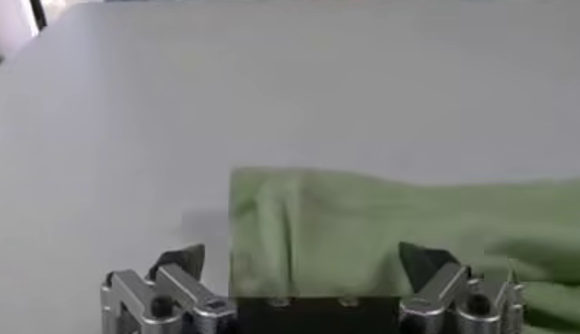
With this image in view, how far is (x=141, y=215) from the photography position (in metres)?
0.294

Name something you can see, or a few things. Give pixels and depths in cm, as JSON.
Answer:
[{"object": "shirt", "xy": [508, 256], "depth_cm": 26.1}]

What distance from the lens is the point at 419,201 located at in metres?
0.296

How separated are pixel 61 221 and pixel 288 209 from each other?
0.139 metres

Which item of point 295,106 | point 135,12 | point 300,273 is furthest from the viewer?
point 135,12

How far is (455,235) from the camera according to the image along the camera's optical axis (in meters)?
0.269

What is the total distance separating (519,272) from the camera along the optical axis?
0.845 ft

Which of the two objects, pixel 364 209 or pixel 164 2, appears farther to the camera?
pixel 164 2

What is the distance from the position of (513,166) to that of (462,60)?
6.42 inches

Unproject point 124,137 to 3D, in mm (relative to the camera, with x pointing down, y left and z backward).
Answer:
(-23, 127, -363)

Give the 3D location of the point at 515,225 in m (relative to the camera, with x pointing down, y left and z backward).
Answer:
(0.032, -0.125, -0.271)

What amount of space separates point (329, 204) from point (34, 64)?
1.163ft

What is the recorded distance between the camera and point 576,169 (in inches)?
12.82

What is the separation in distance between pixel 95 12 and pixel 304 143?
0.383 metres

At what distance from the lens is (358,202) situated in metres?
0.295

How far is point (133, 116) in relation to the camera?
1.265 feet

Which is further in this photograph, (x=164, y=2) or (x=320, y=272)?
(x=164, y=2)

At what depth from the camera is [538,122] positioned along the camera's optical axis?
0.372 m
